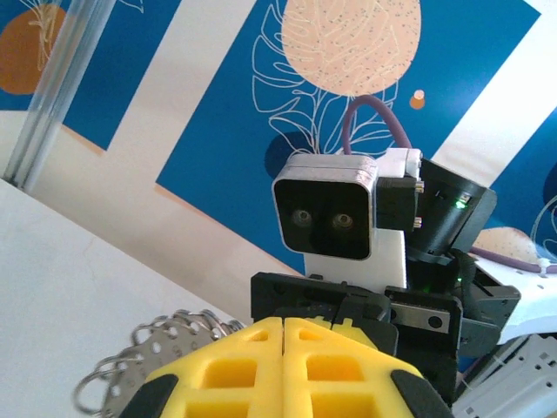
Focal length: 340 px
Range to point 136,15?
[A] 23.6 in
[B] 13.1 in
[A]
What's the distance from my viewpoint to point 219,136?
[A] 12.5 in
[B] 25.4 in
[B]
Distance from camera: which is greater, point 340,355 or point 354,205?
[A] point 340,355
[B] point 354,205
[B]
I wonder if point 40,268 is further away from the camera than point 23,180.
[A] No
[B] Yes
[A]
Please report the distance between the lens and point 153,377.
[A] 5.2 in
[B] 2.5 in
[B]
